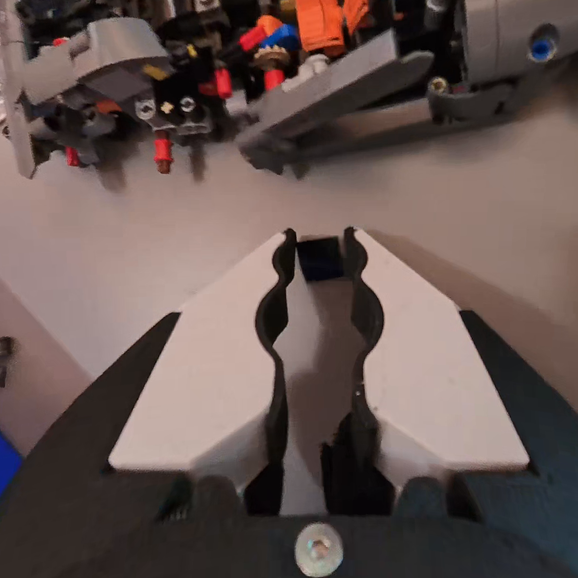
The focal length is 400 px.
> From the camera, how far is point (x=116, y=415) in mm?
74
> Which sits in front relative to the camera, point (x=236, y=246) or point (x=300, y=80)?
point (x=300, y=80)
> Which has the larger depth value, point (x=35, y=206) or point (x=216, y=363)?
point (x=35, y=206)
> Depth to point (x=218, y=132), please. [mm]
169
